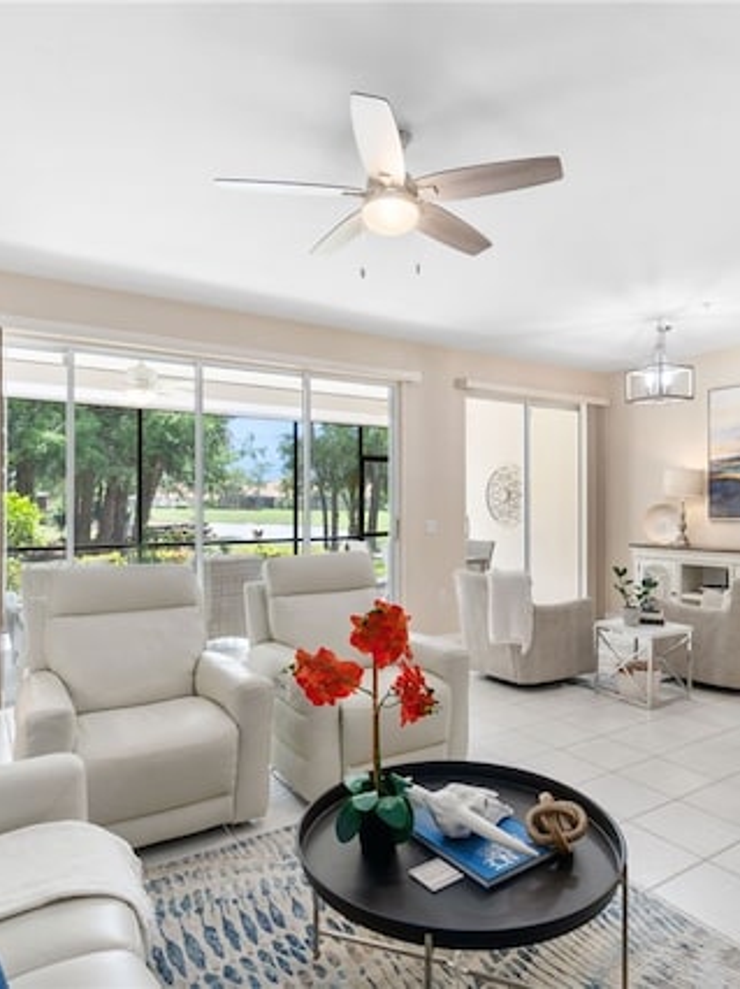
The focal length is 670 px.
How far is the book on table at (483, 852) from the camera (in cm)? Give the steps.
Opposite edges: (414, 840), (545, 852)
Actual size ≈ 32.9 cm
Size in pixels = √((545 − 414)² + (852 − 840)²) = 132 px
Distance = focal length × actual size / size in pixels = 670 × 32.9 / 132 = 167.0 cm
